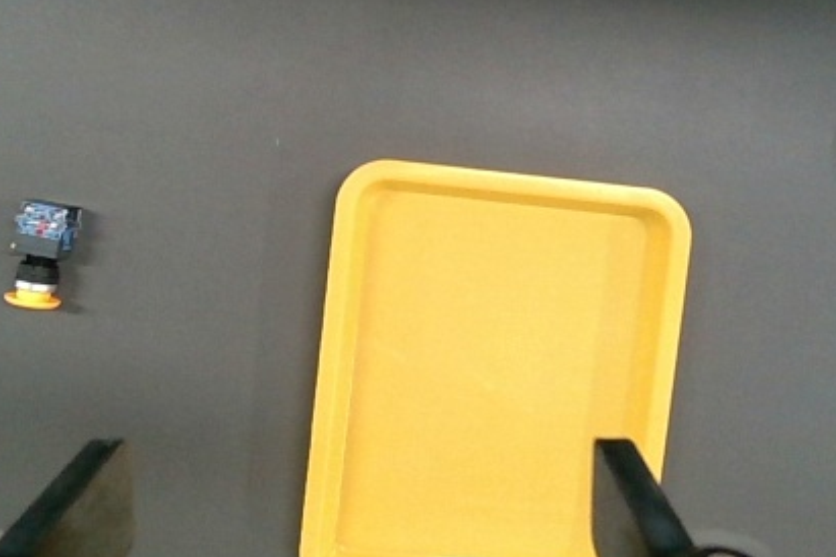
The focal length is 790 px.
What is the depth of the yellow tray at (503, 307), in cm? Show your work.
Real span ≈ 26.7 cm
Opposite edges: (317, 374), (667, 412)
Span in the image = √((667 - 317)² + (412 - 374)²) = 352 px
Distance from the camera = focal length · real span / span in the image = 790 · 26.7 / 352 = 59.9 cm
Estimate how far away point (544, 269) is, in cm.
61.1
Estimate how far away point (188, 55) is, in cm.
60.3
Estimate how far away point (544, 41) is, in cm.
60.9
